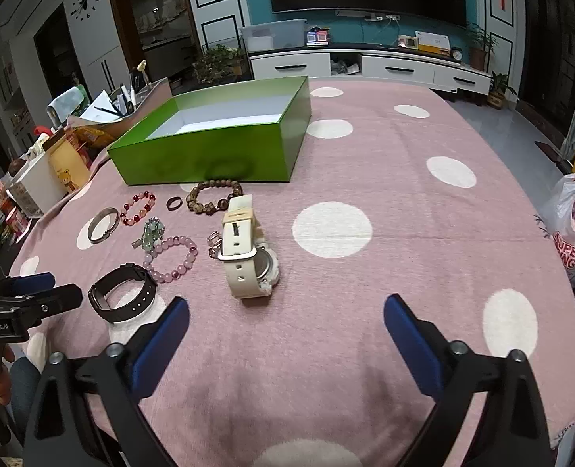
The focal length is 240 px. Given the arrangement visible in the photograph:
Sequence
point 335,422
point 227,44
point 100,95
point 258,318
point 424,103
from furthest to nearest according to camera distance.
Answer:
point 227,44, point 100,95, point 424,103, point 258,318, point 335,422

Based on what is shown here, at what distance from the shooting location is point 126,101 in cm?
44.9

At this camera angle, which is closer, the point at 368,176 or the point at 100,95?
the point at 368,176

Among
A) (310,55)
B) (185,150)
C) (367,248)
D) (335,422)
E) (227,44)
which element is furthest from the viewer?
(227,44)

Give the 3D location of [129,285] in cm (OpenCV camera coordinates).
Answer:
(-15.9, 5.3, 20.6)

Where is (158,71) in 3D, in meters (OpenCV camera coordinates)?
(-1.686, -2.092, 2.325)

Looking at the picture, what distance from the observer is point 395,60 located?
1346 millimetres

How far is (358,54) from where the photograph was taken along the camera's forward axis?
1.428m

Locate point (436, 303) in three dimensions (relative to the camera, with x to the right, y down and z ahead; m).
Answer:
(0.114, 0.055, 0.157)

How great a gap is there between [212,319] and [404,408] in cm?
15.4

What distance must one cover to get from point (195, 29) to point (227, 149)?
2251 mm

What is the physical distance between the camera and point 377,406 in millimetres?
119

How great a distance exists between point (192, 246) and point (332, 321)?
146mm

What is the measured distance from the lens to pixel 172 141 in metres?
0.251

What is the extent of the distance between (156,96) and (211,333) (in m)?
0.599

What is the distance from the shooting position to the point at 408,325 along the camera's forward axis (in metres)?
0.085

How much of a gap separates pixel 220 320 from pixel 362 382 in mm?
113

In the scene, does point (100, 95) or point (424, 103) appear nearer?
point (424, 103)

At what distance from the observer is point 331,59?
150.0cm

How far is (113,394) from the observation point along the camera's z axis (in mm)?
44

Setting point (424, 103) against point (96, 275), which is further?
point (424, 103)

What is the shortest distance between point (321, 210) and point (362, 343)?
0.133 meters

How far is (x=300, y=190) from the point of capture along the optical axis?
10.30 inches
